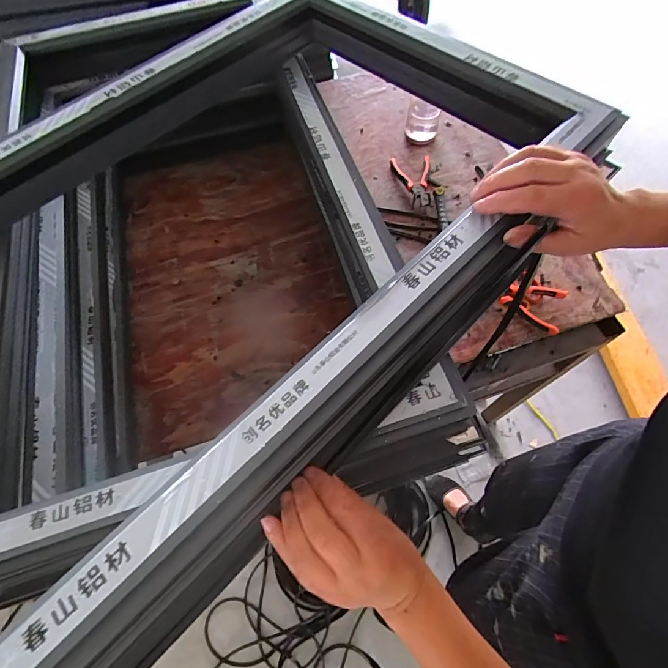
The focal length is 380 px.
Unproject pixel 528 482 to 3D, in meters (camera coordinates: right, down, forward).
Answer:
(0.328, 0.251, 0.644)

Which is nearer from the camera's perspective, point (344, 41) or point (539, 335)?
point (344, 41)

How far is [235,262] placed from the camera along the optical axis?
0.83 metres

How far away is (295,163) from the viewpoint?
955mm

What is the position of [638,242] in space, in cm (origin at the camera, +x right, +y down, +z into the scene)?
(28.2, -8.4, 35.2)

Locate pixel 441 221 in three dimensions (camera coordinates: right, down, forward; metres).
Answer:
(0.242, -0.253, 0.861)

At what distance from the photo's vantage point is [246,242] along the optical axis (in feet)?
2.80

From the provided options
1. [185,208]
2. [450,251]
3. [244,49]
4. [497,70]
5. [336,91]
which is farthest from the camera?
[336,91]

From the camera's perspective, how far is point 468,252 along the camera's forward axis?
337 mm

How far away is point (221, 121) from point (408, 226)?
20.56 inches

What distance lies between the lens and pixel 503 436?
4.443 feet

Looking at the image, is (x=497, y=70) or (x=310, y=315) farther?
(x=310, y=315)

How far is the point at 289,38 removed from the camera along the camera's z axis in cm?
60.5

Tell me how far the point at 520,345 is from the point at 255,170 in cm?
74.7

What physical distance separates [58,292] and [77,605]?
1.424ft

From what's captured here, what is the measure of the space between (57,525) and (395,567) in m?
0.28

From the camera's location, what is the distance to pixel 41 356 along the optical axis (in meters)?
0.49

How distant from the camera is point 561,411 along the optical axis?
1.39 metres

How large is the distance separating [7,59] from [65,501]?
0.78 m

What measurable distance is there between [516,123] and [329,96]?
0.77 m

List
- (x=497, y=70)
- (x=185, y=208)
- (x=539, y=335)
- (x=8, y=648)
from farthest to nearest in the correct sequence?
(x=185, y=208), (x=539, y=335), (x=497, y=70), (x=8, y=648)

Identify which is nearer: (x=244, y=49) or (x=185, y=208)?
(x=244, y=49)

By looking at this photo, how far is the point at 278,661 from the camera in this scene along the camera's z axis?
3.606 ft
